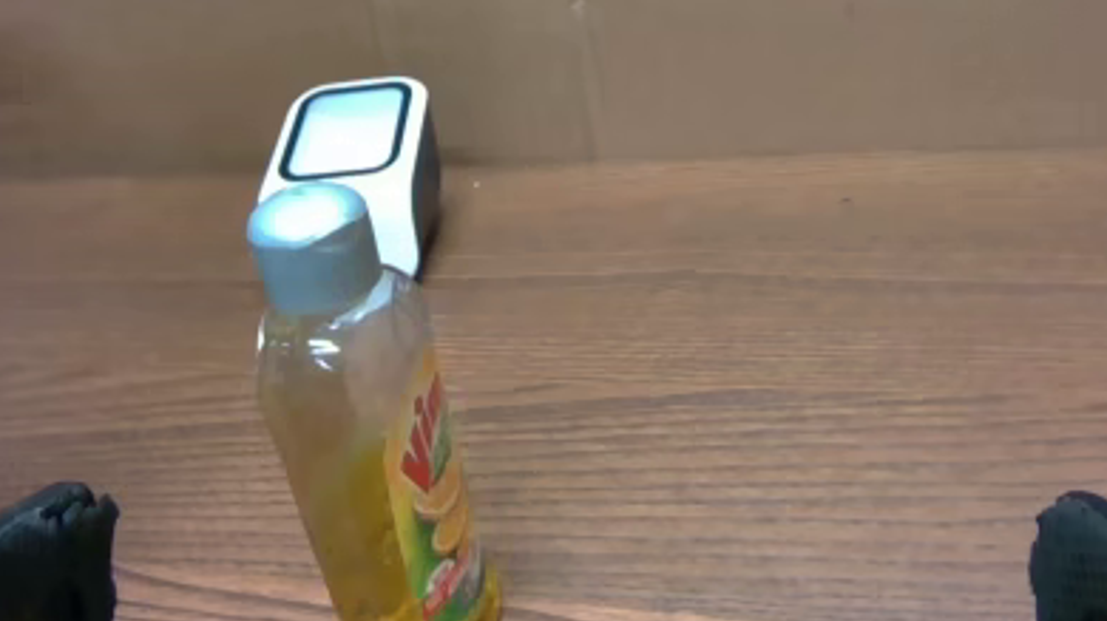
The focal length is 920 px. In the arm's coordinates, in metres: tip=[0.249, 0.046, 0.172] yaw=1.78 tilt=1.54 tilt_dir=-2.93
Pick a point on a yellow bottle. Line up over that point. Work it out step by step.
Yellow bottle: at (350, 375)
Where the gripper would land: below the picture
Error right in the picture ≈ -0.073 m
Error up in the picture ≈ 0.124 m
Picture right, in the arm's axes = (cos(yaw), sin(yaw)) = (cos(1.78), sin(1.78)) = (-0.208, 0.978)
Picture up, in the arm's axes = (-sin(yaw), cos(yaw)) = (-0.978, -0.208)
Move = error right * picture right + error up * picture up = -0.073 * (-0.208, 0.978) + 0.124 * (-0.978, -0.208) = (-0.106, -0.097) m
Target = tip + move = (0.249, 0.046) + (-0.106, -0.097) = (0.143, -0.051) m
Length of the move = sqrt((-0.106)^2 + (-0.097)^2) = 0.144 m
Lined up before moving (within 0.02 m)? 0.144 >= 0.02, so no
